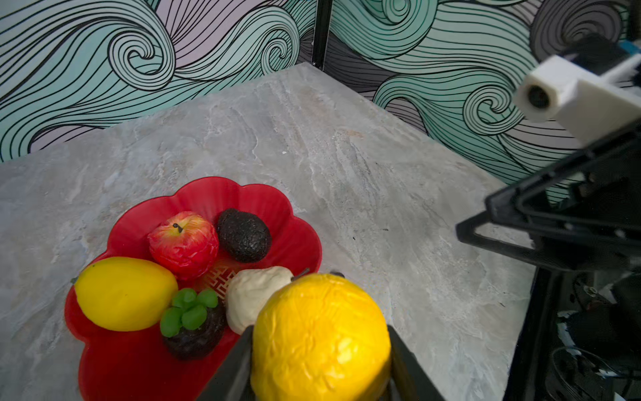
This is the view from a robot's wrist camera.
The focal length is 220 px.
1. What depth would a depth sensor at the camera report for pixel column 82, row 212?
322 mm
2. i need the depth for pixel column 257, row 65
607 mm
3. Between pixel column 246, row 263 and pixel column 257, row 65, what's the distance?
537 mm
4. closest to cam between pixel column 242, row 170 and pixel column 139, row 210?
pixel column 139, row 210
5. Is the camera more than 500 mm away from pixel column 246, row 263?
no
6. Please report the distance between the lens and pixel column 174, row 298.
219 mm
7. In this photo, does pixel column 558, row 98 lie less than 100 mm from the point the shot was taken from?
no
